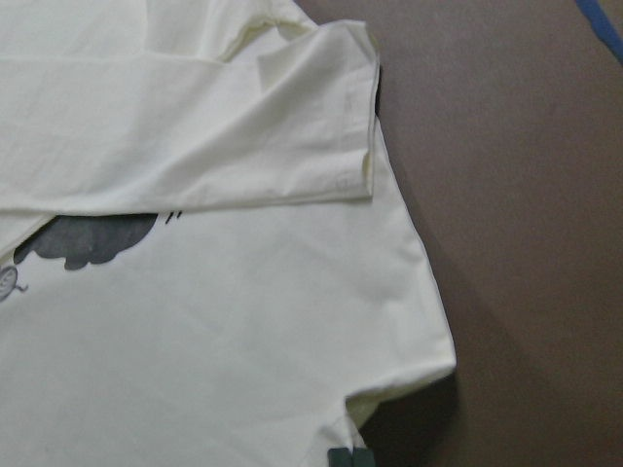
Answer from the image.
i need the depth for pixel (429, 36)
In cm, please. I'd say 29.9 cm.
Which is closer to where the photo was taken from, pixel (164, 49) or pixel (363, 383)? Pixel (363, 383) is nearer.
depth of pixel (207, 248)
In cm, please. Depth: 31.1 cm.
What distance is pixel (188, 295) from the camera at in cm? It's roughly 30.8 cm from the lens.
